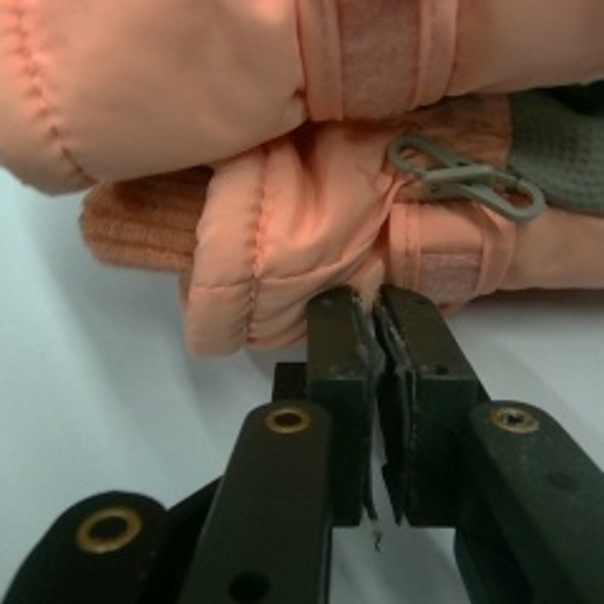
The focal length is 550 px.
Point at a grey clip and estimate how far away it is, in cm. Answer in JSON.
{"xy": [461, 179], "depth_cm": 9.7}
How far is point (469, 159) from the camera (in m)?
0.099
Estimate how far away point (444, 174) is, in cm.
9.7
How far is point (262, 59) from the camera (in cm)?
9.4
